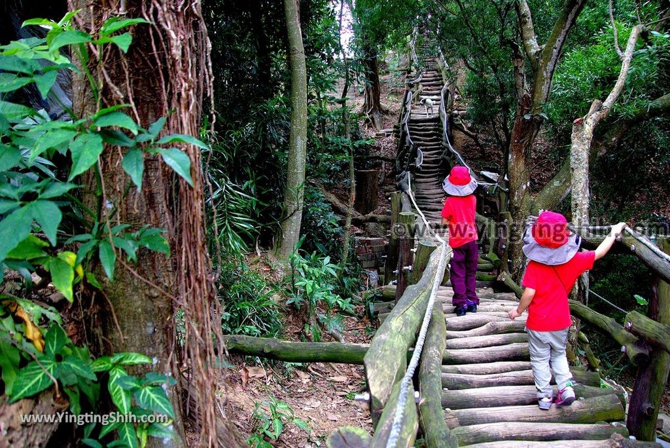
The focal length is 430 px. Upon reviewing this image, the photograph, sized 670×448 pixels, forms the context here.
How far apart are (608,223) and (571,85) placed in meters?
3.32

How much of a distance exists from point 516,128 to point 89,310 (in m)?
6.06

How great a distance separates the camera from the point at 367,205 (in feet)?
34.3

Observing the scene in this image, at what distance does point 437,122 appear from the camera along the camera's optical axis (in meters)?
13.4

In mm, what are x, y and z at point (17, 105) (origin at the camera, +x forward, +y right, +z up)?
(1467, -1088, 407)

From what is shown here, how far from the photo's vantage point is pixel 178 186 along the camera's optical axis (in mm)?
1801

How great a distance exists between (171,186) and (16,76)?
1.96 feet

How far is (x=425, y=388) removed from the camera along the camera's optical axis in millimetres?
3004

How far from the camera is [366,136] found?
42.9 ft

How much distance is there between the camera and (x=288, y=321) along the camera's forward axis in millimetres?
5113

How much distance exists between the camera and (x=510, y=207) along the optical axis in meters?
6.34

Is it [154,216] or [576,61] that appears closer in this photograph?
[154,216]

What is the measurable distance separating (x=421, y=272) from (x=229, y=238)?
2174mm

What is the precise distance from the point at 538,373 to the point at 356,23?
816cm

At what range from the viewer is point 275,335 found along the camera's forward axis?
14.9ft

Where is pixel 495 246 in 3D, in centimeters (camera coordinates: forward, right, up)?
(730, 274, -39)

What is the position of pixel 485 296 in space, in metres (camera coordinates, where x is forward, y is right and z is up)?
(5.72, 2.01, -0.97)

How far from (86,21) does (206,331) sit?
1.24 m

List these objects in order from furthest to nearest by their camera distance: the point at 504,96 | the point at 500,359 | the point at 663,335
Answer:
1. the point at 504,96
2. the point at 500,359
3. the point at 663,335

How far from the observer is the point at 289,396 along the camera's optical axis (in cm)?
412

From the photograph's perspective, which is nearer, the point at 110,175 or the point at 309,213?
the point at 110,175

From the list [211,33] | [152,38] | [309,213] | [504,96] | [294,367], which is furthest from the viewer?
[504,96]

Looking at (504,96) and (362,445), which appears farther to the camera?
(504,96)
